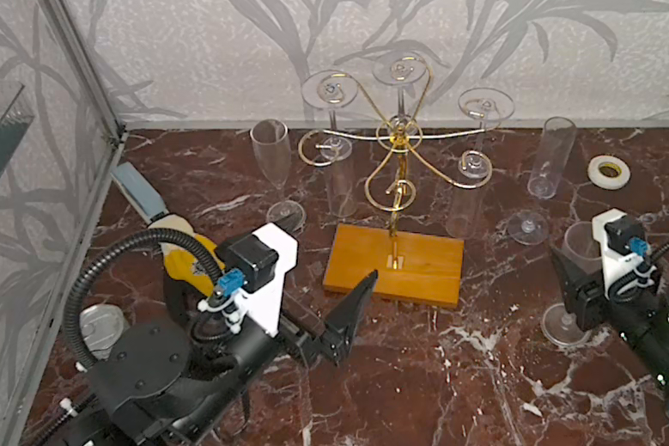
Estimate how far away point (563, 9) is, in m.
1.093
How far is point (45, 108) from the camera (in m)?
1.059
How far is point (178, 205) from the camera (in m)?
1.108
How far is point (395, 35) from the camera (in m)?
1.133
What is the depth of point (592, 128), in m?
1.246
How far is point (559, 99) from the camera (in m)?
1.249
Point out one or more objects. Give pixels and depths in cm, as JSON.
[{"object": "front-centre clear wine glass", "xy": [556, 134], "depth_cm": 91.5}, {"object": "front-left clear wine glass", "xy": [271, 137], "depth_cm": 94.2}, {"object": "back-right clear wine glass", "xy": [486, 106], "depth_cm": 80.2}, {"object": "back-left clear wine glass", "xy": [331, 91], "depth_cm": 80.1}, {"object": "back-centre clear wine glass", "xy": [405, 71], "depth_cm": 82.6}, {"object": "white tape roll", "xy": [606, 172], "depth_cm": 115.9}]
